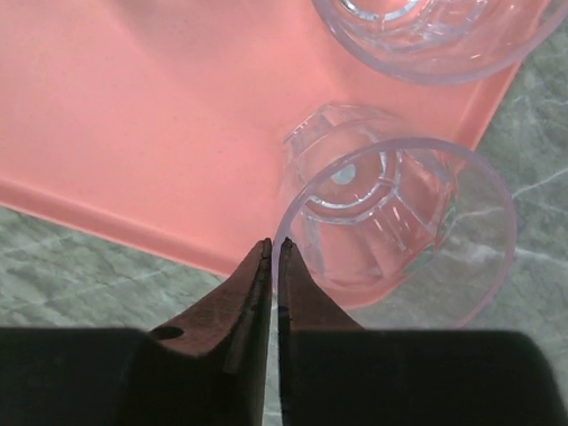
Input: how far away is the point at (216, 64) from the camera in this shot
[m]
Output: 0.208 meters
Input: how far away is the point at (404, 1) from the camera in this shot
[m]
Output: 0.198 meters
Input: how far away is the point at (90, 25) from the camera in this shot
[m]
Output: 0.200 meters
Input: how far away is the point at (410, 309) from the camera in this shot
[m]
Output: 0.264 meters
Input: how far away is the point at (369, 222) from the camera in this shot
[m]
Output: 0.232 meters
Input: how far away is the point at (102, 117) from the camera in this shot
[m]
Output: 0.216 meters
